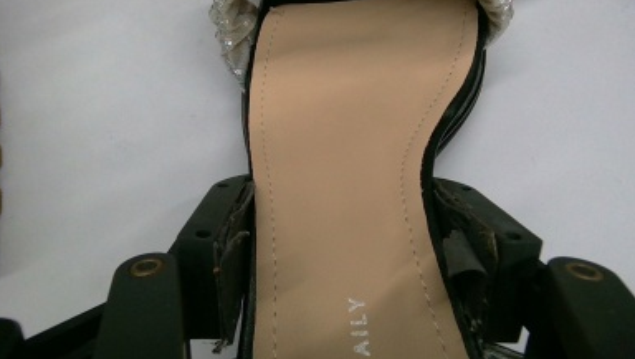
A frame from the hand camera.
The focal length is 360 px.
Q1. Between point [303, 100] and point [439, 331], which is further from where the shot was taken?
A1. point [303, 100]

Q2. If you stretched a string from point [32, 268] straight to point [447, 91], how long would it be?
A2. 146 mm

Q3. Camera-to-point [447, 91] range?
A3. 101 mm

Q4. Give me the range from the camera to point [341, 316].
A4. 73 mm

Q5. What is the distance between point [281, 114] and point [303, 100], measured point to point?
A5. 8 mm

